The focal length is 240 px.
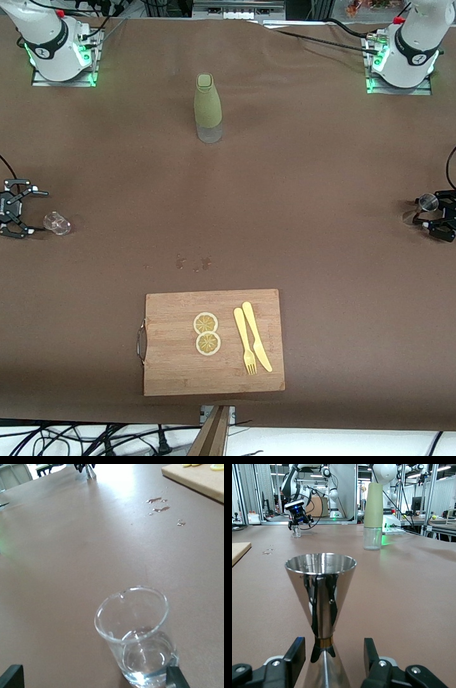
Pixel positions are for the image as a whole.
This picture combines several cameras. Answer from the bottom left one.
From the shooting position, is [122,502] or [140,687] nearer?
[140,687]

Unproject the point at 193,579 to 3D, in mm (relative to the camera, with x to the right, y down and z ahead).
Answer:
(85, 4, 254)

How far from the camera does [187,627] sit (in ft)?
0.67

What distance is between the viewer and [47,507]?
0.76m

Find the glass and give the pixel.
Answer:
(136, 634)

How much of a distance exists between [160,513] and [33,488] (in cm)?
101.3

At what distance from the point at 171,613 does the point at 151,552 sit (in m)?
0.12

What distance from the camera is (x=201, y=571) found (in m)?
0.26

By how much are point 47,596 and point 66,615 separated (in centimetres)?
6.1

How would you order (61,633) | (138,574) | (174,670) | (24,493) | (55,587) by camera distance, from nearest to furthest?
(174,670) → (61,633) → (138,574) → (55,587) → (24,493)

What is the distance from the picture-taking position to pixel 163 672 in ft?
0.53

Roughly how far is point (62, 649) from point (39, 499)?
0.82 m

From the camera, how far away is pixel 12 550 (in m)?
0.53

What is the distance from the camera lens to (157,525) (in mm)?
395

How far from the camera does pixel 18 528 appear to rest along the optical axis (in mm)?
674

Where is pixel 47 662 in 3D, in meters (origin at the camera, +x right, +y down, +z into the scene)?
(-0.059, 0.080, 0.221)

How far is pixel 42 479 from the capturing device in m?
1.47

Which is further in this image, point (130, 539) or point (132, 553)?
point (130, 539)
